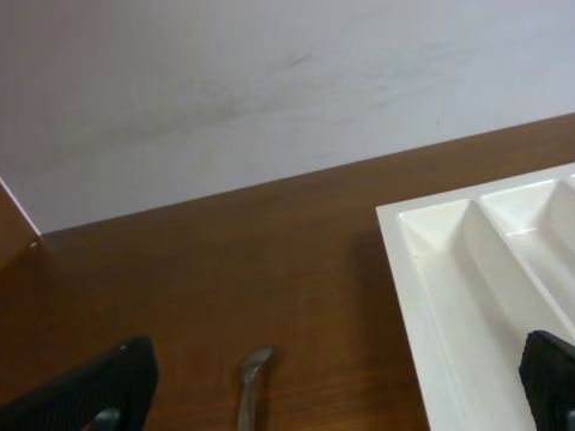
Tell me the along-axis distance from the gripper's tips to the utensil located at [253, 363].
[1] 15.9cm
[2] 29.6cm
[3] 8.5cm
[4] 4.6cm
1
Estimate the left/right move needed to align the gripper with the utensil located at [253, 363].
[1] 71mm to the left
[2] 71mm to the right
1
